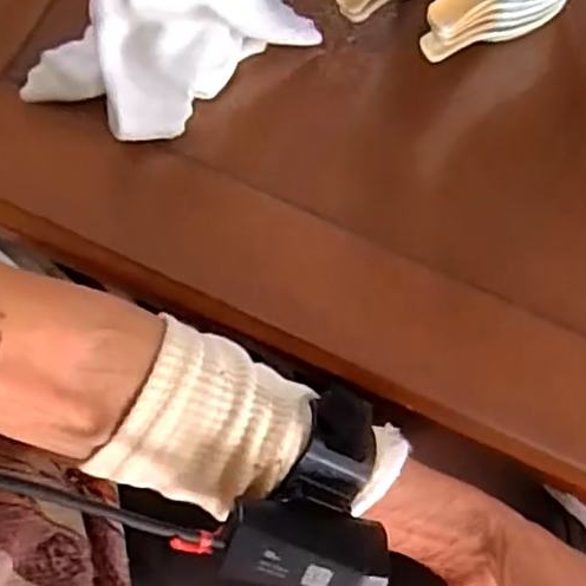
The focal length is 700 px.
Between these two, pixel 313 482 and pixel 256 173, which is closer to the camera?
pixel 313 482

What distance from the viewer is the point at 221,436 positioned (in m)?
0.298

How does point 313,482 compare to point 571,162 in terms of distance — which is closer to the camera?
point 313,482

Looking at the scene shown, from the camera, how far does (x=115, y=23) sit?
0.398 m

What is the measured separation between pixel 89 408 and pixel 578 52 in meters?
0.354

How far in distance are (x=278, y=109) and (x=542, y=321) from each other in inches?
7.88

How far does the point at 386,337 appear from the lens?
37.7 cm

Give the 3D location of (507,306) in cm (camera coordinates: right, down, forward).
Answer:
(12.0, 0.8, 38.3)

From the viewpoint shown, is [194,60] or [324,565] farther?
[194,60]

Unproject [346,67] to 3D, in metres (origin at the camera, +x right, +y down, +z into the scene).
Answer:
(0.035, -0.132, 0.441)

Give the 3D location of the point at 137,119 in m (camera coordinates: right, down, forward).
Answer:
(-0.081, -0.090, 0.406)

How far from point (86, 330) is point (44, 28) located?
0.242 metres

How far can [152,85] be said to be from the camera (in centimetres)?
40.3

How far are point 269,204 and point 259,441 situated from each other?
0.158 m

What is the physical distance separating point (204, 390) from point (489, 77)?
10.57 inches

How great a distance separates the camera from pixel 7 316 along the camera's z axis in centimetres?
26.1

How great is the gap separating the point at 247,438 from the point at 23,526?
13.3 centimetres

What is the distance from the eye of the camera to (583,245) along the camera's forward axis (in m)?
0.396

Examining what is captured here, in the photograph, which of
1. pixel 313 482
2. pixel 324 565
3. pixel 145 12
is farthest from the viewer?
pixel 145 12

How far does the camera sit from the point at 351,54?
17.49 inches

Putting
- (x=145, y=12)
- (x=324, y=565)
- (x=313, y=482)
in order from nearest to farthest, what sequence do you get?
1. (x=324, y=565)
2. (x=313, y=482)
3. (x=145, y=12)

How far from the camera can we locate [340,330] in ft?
1.252

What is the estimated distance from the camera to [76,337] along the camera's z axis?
0.281m
